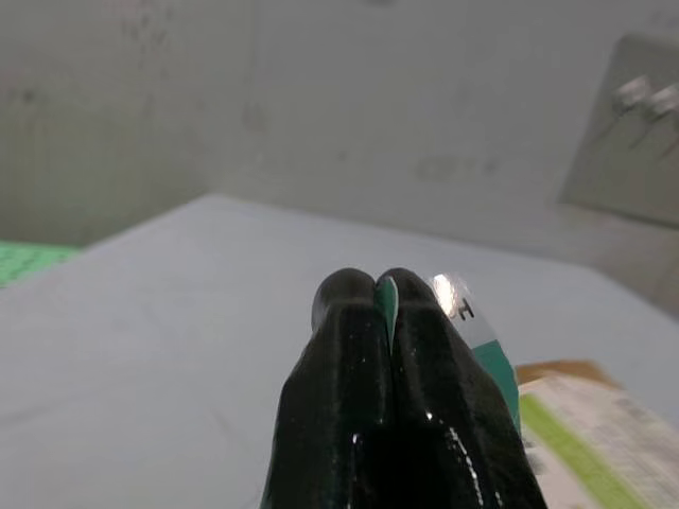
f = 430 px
Is it the surface at x=38, y=395 or the surface at x=357, y=24 that's farther from the camera?
The surface at x=357, y=24
Is the gap between the camera and the surface at x=228, y=189 smaller than 40 centimeters? Yes or no?
No
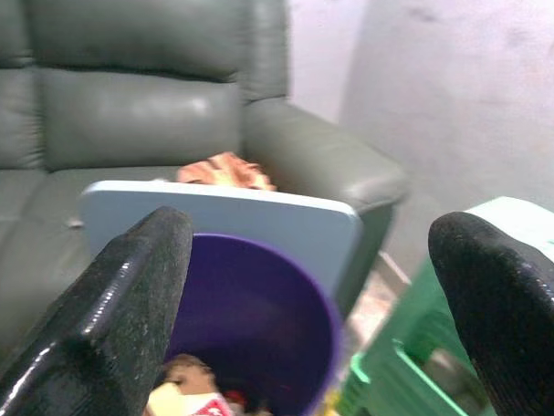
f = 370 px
Is it the surface at x=491, y=57 or the surface at x=423, y=277 that's farther from the camera?
The surface at x=491, y=57
Is the gap between the camera and the surface at x=372, y=225 smaller than 200 centimeters? Yes or no?
Yes
